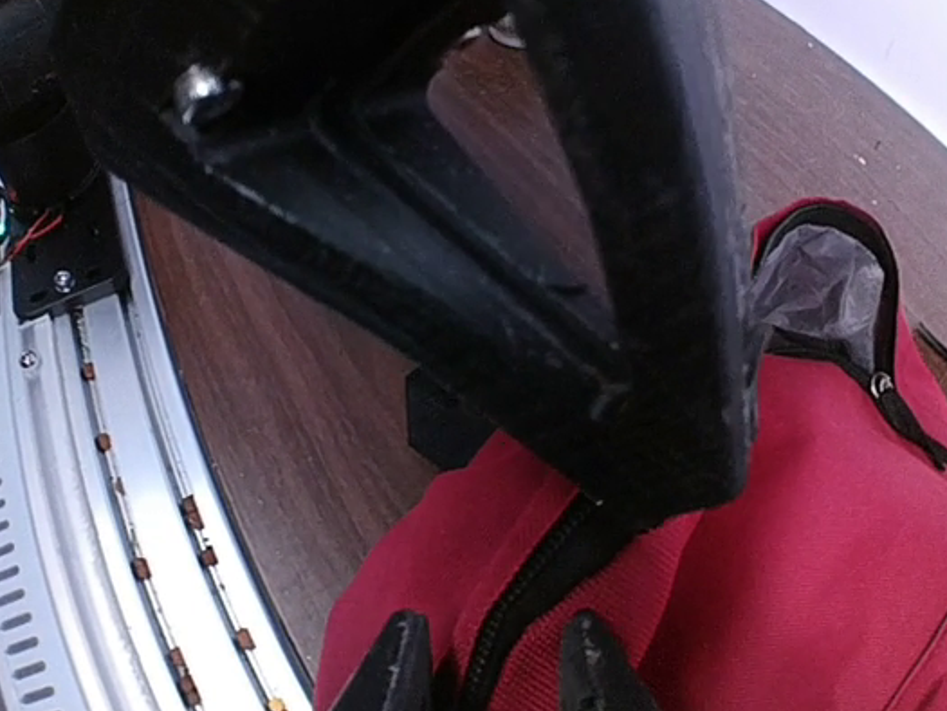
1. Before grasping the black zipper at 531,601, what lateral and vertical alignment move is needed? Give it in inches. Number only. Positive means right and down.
+0.2, -0.4
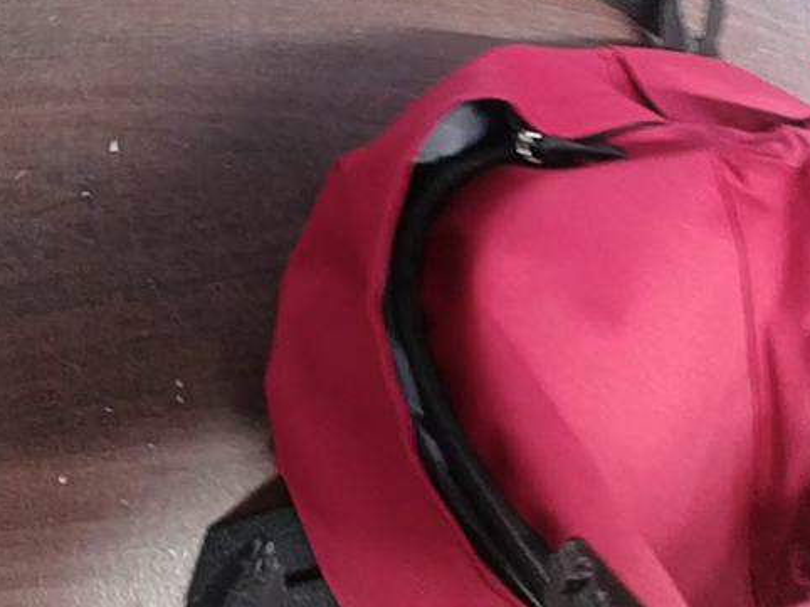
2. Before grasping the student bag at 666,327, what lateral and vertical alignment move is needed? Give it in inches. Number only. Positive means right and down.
+3.1, -0.2
